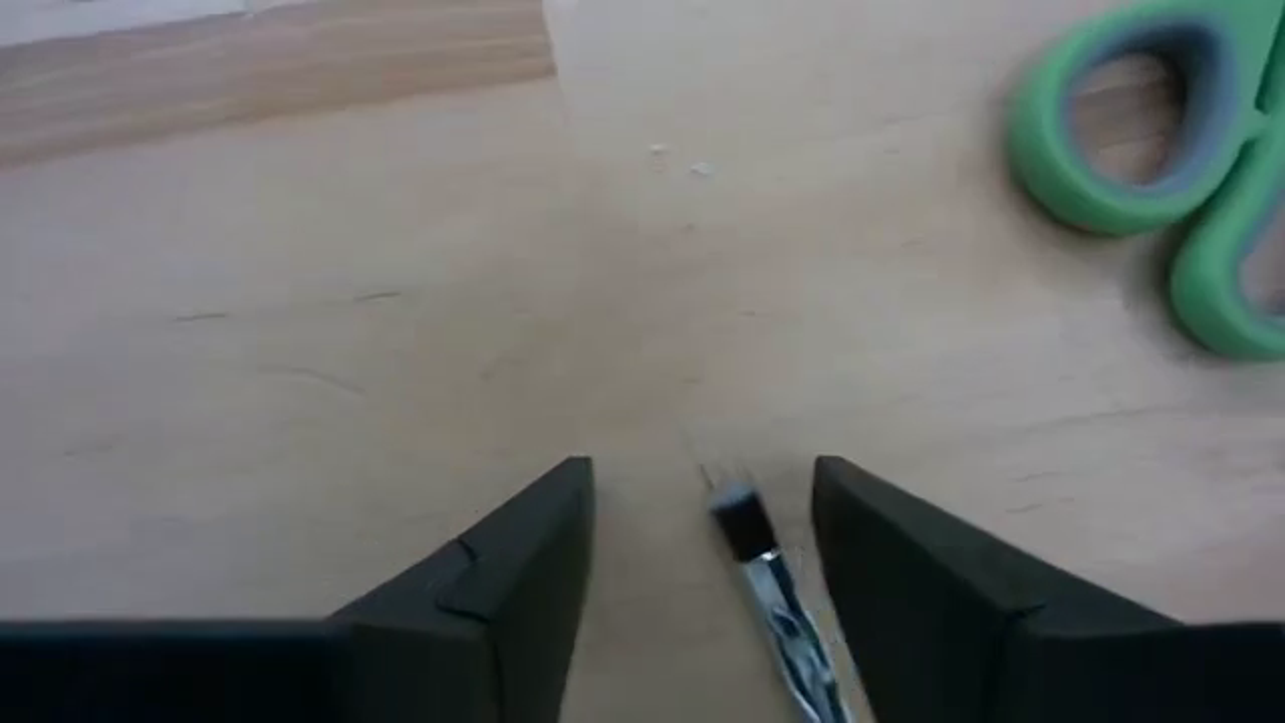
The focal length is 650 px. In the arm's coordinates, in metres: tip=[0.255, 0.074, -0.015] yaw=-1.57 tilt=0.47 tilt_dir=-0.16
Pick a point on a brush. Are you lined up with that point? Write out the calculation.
Brush: pixel (767, 583)
Where the gripper would land: (705, 479)
Error right in the image ~ 0.011 m
Error up in the image ~ -0.018 m
Image right, in the arm's axes = (cos(yaw), sin(yaw)) = (cos(-1.57), sin(-1.57)) = (0.001, -1.000)
Image up, in the arm's axes = (-sin(yaw), cos(yaw)) = (1.000, 0.001)
Move = error right * image right + error up * image up = 0.011 * (0.001, -1.000) + (-0.018) * (1.000, 0.001) = (-0.018, -0.011) m
Goal = tip + move = (0.255, 0.074) + (-0.018, -0.011) = (0.237, 0.063) m
Length of the move = sqrt((-0.018)**2 + (-0.011)**2) = 0.021 m
Lined up (within 0.02 m)? 0.021 >= 0.02, so no
